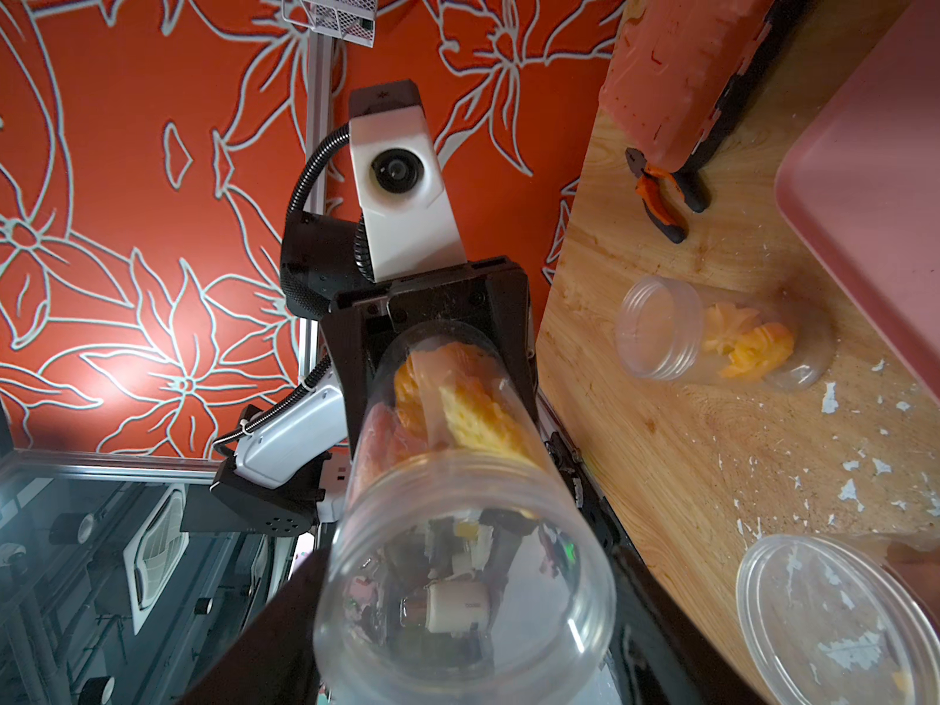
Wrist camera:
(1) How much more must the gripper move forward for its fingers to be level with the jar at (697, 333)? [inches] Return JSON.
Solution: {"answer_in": 6.0}
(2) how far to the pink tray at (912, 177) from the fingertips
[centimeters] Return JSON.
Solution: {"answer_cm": 32.1}
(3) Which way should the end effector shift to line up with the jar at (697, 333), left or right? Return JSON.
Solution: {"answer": "right"}
